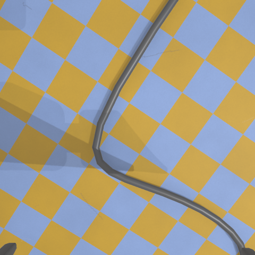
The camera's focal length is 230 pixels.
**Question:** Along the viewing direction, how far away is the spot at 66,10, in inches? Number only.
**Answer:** 6.4

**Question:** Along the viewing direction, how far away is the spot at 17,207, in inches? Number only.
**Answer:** 7.2

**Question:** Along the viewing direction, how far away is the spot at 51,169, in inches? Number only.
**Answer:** 7.0

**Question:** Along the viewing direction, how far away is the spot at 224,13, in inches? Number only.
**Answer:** 6.3

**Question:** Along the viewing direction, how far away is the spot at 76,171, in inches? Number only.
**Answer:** 7.0

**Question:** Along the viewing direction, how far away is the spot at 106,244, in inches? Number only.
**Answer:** 7.3

